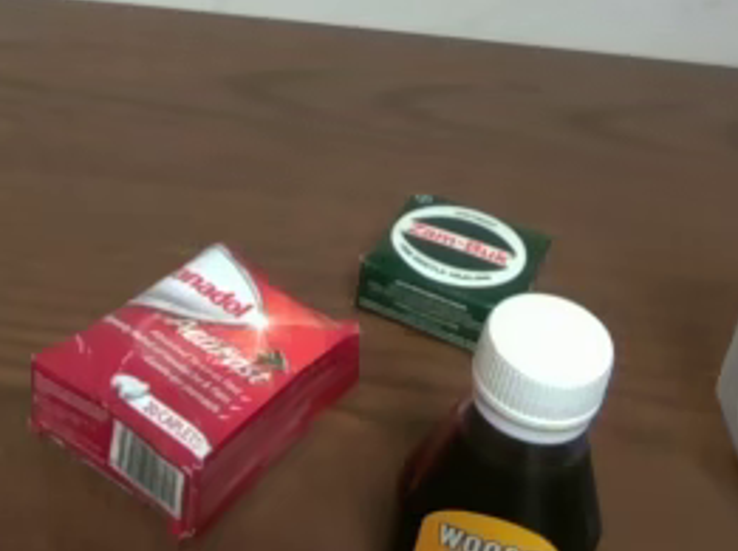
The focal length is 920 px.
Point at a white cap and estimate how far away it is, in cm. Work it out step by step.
Location: (544, 354)
Edges: (519, 435), (564, 301)
Span in the image = sqrt((564 - 519)^2 + (435 - 301)^2) = 141 px
True span ≈ 3.2 cm
Distance = focal length * true span / span in the image = 920 * 3.2 / 141 = 20.9 cm
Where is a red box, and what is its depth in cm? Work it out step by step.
Location: (179, 391)
Edges: (97, 466), (275, 288)
Span in the image = sqrt((275 - 97)^2 + (466 - 288)^2) = 252 px
True span ≈ 8.2 cm
Distance = focal length * true span / span in the image = 920 * 8.2 / 252 = 29.9 cm
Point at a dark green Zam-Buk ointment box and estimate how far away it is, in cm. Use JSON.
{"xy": [456, 258], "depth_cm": 37.2}
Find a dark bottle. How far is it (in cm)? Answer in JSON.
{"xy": [493, 529], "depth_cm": 22.1}
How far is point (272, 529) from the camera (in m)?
0.285
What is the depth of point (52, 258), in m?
0.384
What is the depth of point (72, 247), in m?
0.393
